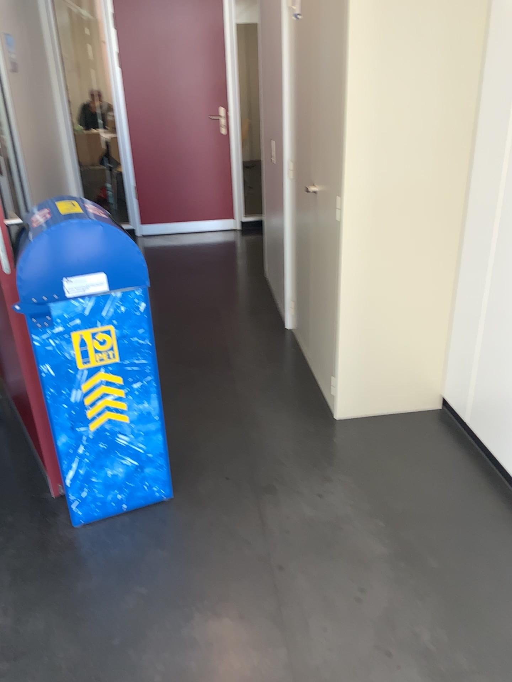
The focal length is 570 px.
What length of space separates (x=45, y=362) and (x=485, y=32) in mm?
1849

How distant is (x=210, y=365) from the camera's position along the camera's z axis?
10.1 ft

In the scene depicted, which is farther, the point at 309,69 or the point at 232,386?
the point at 232,386

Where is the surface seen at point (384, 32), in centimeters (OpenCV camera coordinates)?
(43, -105, 194)

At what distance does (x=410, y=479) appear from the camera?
2199mm

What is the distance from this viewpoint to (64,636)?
1633mm

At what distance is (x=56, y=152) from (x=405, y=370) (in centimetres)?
323

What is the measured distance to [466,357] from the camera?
7.61 ft

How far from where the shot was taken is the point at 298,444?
2.44m

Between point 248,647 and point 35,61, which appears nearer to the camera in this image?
point 248,647

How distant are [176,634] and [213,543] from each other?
355 mm

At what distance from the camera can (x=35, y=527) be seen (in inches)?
80.0

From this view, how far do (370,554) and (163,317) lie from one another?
226cm

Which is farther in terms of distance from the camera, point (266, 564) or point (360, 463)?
point (360, 463)

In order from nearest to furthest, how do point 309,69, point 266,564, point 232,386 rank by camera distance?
point 266,564
point 309,69
point 232,386

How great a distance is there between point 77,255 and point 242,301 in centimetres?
230

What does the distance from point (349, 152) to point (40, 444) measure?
161cm

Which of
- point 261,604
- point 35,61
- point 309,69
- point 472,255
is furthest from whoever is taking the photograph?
point 35,61

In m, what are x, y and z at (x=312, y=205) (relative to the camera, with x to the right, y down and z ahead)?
(0.26, -0.63, 2.64)

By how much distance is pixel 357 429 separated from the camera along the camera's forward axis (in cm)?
253

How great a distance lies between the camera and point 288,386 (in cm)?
287

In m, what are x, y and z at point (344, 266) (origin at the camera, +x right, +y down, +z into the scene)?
(0.35, -0.29, 2.28)

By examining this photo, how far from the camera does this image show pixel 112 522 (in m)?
2.04
